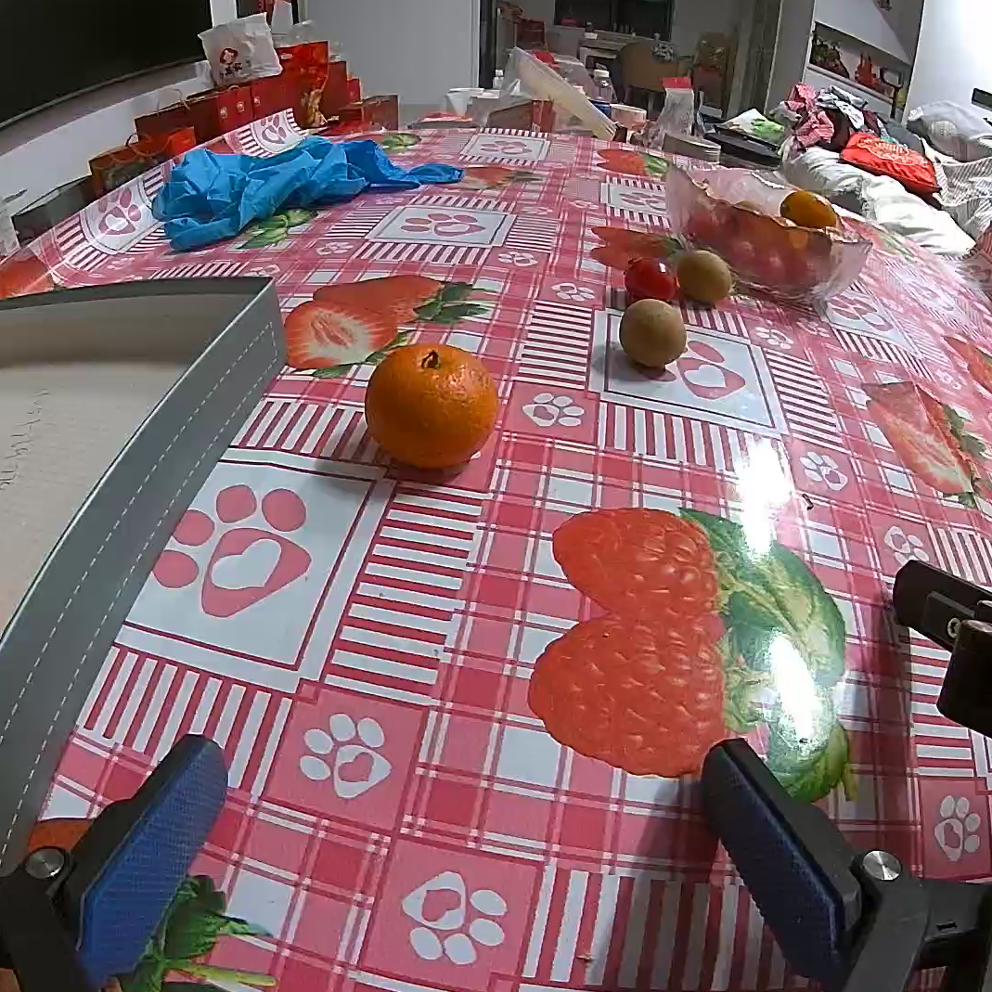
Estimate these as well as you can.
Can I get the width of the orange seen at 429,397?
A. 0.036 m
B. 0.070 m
A. 0.036 m
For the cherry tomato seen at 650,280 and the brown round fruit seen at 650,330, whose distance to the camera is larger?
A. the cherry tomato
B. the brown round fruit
A. the cherry tomato
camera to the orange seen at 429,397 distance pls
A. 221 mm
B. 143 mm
B. 143 mm
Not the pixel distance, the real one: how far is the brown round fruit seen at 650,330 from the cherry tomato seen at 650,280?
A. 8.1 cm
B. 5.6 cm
B. 5.6 cm
